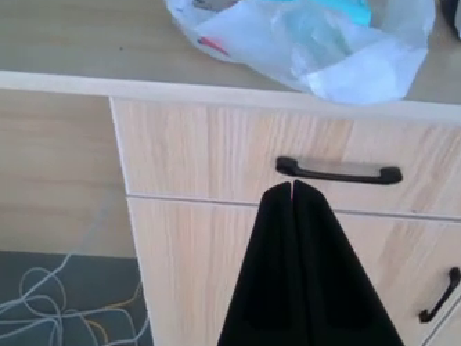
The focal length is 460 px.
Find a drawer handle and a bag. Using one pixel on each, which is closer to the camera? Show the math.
Drawer handle: at (339, 172), depth: about 48.0 cm
Bag: at (288, 26), depth: about 32.0 cm
Depths: 32.0 < 48.0
Answer: bag
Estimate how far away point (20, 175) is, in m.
1.165
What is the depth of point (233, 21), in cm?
34.6
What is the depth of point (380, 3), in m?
0.468
